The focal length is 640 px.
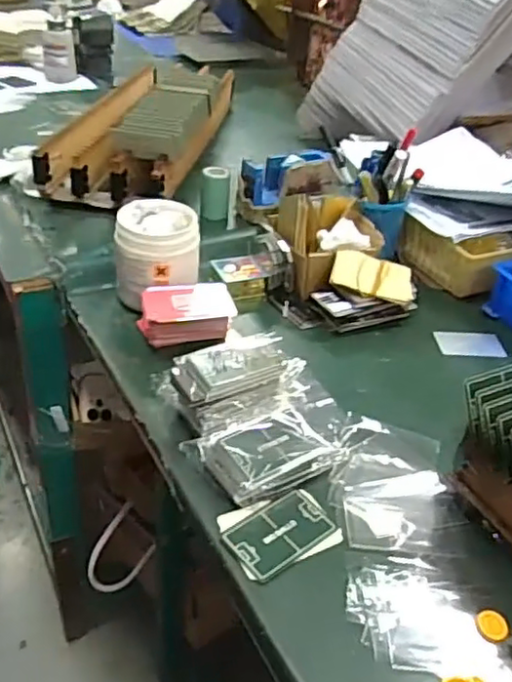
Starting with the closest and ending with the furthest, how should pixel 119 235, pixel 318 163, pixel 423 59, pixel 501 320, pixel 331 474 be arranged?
pixel 331 474 < pixel 119 235 < pixel 501 320 < pixel 318 163 < pixel 423 59

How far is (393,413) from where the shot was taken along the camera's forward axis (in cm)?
64.4

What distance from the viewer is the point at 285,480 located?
533mm

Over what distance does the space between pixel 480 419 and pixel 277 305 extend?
34.2 centimetres

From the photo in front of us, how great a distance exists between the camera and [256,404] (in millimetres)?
591

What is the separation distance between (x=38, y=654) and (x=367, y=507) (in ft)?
2.951

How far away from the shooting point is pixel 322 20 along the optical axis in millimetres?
1359

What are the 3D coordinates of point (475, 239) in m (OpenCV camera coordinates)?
(0.278, -0.128, 0.814)

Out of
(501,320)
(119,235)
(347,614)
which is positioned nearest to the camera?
(347,614)

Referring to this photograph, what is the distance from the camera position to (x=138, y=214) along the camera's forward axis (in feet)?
2.368

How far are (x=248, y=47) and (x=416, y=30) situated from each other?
2.359ft

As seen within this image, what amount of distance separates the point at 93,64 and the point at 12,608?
3.899ft

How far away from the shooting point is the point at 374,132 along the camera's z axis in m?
1.056

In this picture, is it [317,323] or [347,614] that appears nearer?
[347,614]

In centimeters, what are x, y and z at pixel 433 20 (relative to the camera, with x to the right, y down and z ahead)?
(27.1, -48.9, 98.4)

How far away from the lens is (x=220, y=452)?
1.788ft

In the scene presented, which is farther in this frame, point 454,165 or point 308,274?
point 454,165

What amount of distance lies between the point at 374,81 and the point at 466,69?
0.162 metres

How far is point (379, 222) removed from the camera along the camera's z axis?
2.738 ft

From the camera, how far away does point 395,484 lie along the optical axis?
55.7cm

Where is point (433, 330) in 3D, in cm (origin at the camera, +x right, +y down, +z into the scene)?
(20.9, -1.3, 75.5)

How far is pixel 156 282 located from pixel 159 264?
20 millimetres
